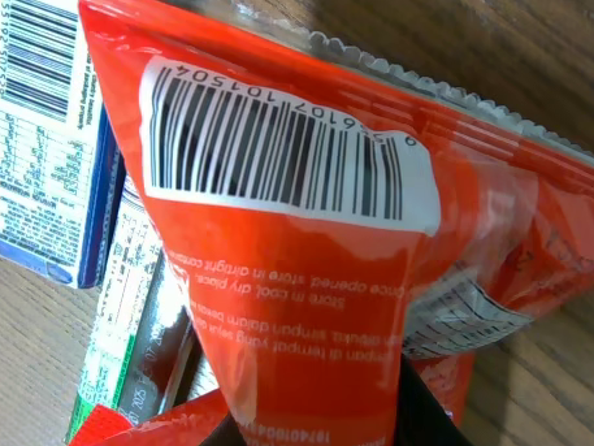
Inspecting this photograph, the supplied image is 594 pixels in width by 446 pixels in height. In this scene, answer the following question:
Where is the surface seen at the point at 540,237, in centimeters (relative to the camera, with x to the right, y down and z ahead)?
(4.9, 0.3, 8.0)

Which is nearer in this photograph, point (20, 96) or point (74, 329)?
point (20, 96)

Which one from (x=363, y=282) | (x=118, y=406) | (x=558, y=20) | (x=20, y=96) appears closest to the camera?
(x=363, y=282)

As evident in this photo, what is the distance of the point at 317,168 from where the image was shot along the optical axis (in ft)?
0.211

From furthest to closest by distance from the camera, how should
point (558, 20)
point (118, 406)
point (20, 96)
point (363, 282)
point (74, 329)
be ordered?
point (74, 329)
point (118, 406)
point (20, 96)
point (558, 20)
point (363, 282)

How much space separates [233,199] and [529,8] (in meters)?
0.080

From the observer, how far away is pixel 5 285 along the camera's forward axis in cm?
16.3

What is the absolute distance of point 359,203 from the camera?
63mm

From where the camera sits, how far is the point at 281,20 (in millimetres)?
106

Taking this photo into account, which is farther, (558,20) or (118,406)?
(118,406)

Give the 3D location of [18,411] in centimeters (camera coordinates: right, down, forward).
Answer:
(-11.2, 7.7, 18.1)

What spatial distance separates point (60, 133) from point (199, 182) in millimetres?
62

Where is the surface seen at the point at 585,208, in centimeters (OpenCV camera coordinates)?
(6.0, -0.3, 8.2)

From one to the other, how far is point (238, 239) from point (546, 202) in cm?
6.2

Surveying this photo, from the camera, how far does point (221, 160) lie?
0.066 metres

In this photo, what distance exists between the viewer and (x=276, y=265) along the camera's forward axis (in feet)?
0.205

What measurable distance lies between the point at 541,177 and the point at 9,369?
19.9 centimetres

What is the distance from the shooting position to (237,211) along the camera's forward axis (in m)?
0.064

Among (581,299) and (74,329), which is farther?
(74,329)

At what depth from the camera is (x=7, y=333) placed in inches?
6.68

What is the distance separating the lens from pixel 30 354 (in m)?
0.169

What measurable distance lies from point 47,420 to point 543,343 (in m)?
0.186
